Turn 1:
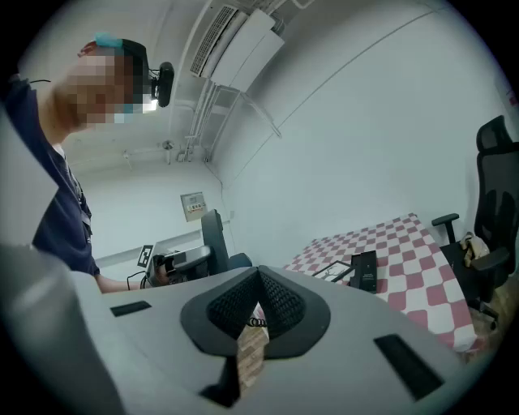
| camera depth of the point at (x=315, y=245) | 111.0cm |
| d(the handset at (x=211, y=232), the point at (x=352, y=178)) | 116.1cm |
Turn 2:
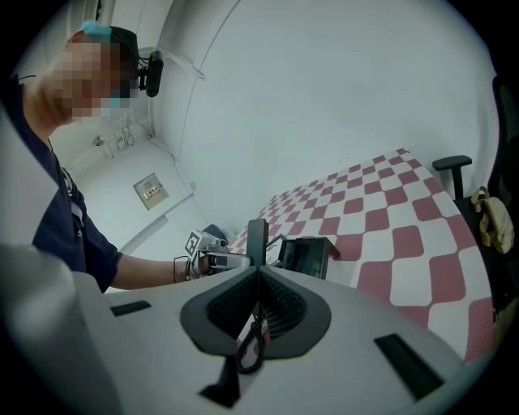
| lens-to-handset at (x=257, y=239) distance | 24.5cm |
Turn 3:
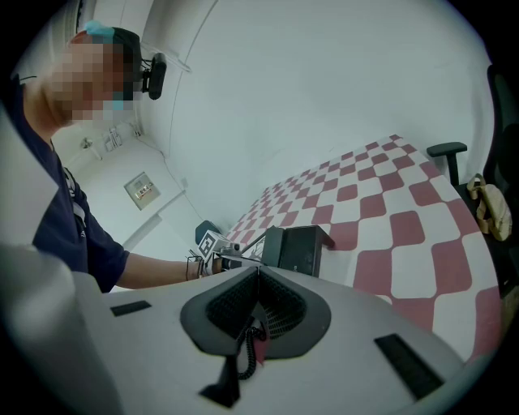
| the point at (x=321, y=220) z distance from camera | 33.7cm |
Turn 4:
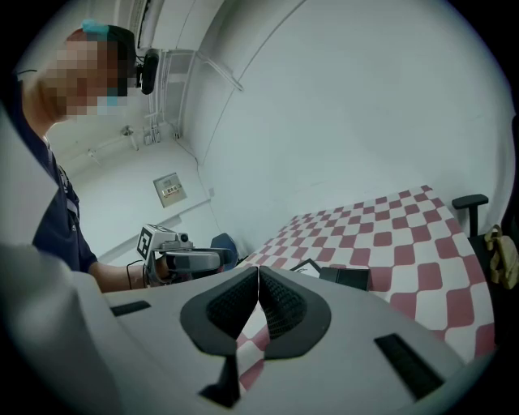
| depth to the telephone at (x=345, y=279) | 21.1cm |
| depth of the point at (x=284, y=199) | 112.6cm |
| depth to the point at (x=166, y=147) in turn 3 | 165.8cm |
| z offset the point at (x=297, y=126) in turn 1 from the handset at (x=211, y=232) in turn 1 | 91.0cm |
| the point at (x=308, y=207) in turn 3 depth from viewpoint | 43.8cm |
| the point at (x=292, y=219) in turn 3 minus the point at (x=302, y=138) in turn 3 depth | -21.7cm |
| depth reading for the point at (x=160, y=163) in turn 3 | 189.6cm |
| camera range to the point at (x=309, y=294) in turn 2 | 6.2cm |
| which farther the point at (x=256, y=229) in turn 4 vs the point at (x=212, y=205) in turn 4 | the point at (x=212, y=205) in turn 4 |
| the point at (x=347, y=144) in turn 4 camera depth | 57.9cm |
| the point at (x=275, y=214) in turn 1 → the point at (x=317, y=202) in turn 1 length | 64.1cm |
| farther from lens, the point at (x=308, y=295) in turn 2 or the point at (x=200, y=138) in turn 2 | the point at (x=200, y=138) in turn 2 |
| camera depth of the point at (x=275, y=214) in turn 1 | 169.4cm |
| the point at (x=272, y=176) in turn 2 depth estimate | 100.4cm |
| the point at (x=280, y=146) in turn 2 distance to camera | 80.6cm |
